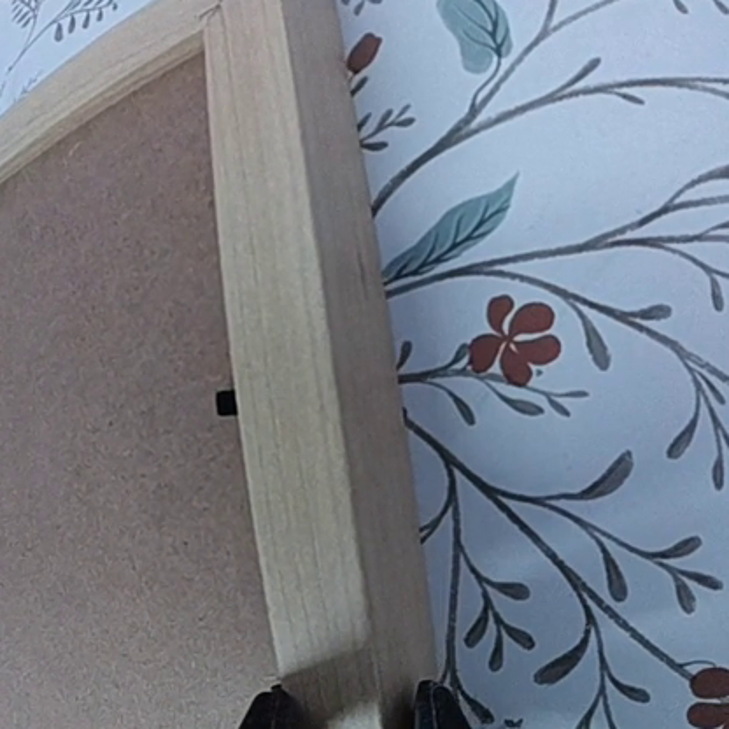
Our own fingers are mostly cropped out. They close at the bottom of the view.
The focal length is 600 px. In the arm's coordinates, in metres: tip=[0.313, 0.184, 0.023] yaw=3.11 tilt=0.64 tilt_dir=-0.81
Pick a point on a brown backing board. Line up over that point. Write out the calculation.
Brown backing board: at (34, 584)
Going straight down, the gripper lands at: (355, 716)
Gap right in the image: about -0.103 m
Gap up in the image: about 0.006 m
Image right, in the arm's axes = (cos(yaw), sin(yaw)) = (cos(3.11), sin(3.11)) = (-1.000, 0.032)
Image up, in the arm's axes = (-sin(yaw), cos(yaw)) = (-0.032, -1.000)
Move = gap right * image right + gap up * image up = -0.103 * (-1.000, 0.032) + 0.006 * (-0.032, -1.000) = (0.103, -0.009) m
Goal = tip + move = (0.313, 0.184) + (0.103, -0.009) = (0.416, 0.175) m
Distance to move = sqrt(0.103^2 + (-0.009)^2) = 0.103 m
Lined up before the move (within 0.02 m)? 0.103 >= 0.02, so no
